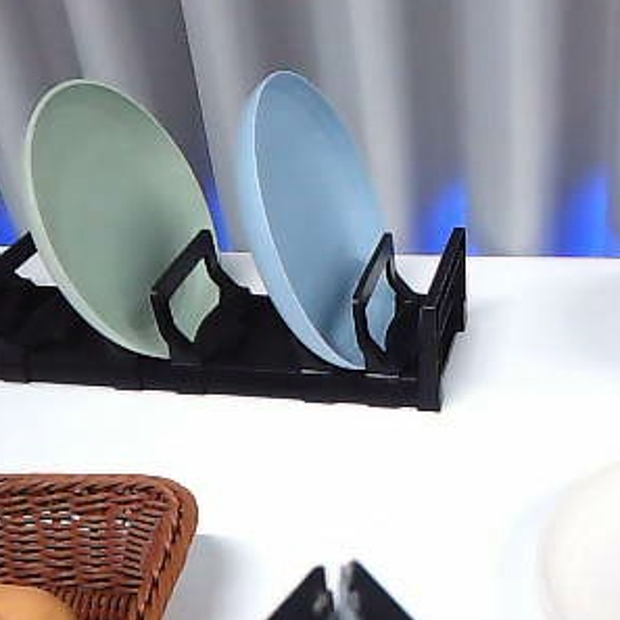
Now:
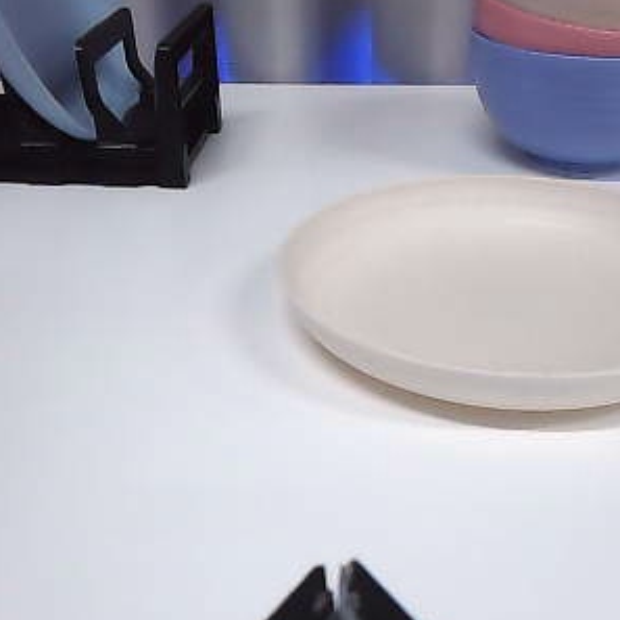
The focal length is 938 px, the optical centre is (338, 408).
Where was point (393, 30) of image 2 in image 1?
out of view
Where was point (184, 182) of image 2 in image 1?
[439, 404]
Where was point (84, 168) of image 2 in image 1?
[350, 388]
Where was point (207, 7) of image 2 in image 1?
[458, 229]
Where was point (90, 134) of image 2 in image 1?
[359, 366]
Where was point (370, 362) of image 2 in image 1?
out of view
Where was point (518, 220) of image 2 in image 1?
out of view
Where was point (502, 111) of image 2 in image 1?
out of view
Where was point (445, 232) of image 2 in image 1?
out of view
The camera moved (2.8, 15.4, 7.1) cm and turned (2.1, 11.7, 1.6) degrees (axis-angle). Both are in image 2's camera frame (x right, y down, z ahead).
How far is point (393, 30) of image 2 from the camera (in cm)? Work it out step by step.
In image 1: out of view, so can't triangulate
Estimated depth ≈ 73.4 cm
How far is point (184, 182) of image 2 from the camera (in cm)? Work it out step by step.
In image 1: (439, 404)
Lens distortion: small
Corrected for the turn = (439, 404) rotated by (-2.1, -11.7, -1.6) degrees = (247, 438)
Parallax in y = 438 - 182 = 256 px
Pixels from centre = 438 - 408 = 30 px
Depth = (focal length * move down - pixels from centre * move ahead) / parallax = (938 * 15.4 - 30 * 7.1) / 256 = (14445.2 - 213) / 256 = 14232.2 / 256 = 55.6 cm
